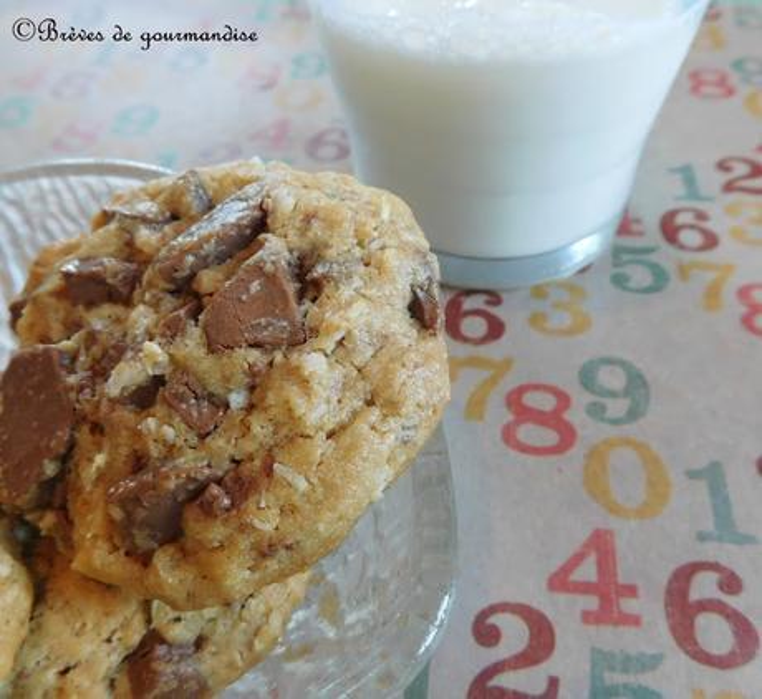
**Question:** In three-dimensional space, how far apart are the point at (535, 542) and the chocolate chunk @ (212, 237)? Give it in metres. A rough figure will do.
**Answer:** 0.09 m

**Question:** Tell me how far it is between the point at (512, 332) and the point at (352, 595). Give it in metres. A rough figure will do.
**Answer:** 0.09 m

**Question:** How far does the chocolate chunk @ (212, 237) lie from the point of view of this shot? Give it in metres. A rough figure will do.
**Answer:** 0.25 m

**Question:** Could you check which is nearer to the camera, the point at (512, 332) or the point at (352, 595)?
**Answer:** the point at (352, 595)

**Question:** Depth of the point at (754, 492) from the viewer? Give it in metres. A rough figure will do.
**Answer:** 0.28 m

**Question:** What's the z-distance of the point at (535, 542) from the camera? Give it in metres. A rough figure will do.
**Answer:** 0.28 m

